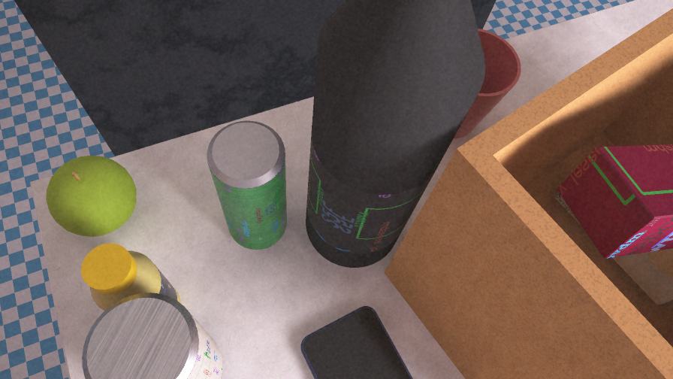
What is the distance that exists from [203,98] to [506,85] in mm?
706

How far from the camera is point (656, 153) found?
27.5 cm

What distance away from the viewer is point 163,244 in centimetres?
44.2

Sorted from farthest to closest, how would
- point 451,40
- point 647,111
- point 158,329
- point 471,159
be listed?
point 647,111, point 158,329, point 471,159, point 451,40

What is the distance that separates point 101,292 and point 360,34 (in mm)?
226

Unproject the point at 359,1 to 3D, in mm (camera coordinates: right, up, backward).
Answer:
(10, 85, -225)

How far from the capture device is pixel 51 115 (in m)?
1.29

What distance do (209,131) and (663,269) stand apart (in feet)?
1.38

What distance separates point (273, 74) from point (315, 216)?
706 mm

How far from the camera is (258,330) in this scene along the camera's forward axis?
0.42 metres

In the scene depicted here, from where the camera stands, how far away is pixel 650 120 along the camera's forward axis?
0.48m

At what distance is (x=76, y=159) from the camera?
411 mm

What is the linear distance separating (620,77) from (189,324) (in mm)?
303

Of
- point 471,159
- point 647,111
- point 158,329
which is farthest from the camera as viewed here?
point 647,111

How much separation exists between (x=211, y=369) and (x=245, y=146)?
0.16m

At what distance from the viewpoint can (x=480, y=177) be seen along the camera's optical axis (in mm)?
245

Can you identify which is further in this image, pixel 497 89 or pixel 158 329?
pixel 497 89

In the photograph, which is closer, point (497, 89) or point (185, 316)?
point (185, 316)

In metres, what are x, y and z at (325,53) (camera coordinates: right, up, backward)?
(-0.005, 0.067, -0.245)

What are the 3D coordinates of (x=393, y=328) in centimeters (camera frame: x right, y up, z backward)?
(4.9, -11.9, -42.6)

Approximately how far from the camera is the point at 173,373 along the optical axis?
285 mm

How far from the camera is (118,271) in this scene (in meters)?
0.31

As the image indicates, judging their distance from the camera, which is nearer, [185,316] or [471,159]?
[471,159]
